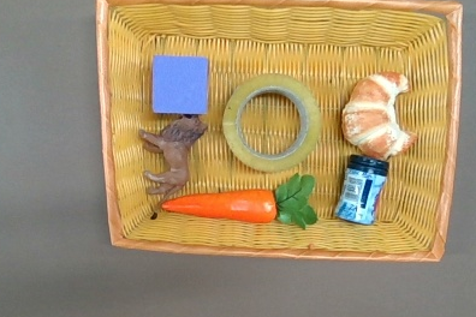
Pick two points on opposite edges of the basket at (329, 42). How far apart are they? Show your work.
True span ≈ 39.6 cm
Opposite edges: (103, 121), (457, 131)
Apparent span = √((457 - 103)² + (131 - 121)²) = 354 px
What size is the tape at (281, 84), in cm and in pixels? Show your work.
True span ≈ 11.3 cm
Opposite edges: (228, 144), (315, 100)
Apparent span = √((315 - 228)² + (144 - 100)²) = 97 px
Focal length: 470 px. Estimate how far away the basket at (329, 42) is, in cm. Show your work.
Depth = focal length × true span / apparent span = 470 × 39.6 / 354 = 52.6 cm
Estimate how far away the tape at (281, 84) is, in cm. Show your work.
Depth = focal length × true span / apparent span = 470 × 11.3 / 97 = 54.8 cm
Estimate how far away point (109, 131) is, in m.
0.520
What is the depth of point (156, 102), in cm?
51.2
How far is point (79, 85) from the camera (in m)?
0.576
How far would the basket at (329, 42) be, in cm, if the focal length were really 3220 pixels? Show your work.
Depth = focal length × true span / apparent span = 3220 × 39.6 / 354 = 360.2 cm
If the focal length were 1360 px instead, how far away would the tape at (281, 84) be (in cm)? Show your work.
Depth = focal length × true span / apparent span = 1360 × 11.3 / 97 = 158.4 cm
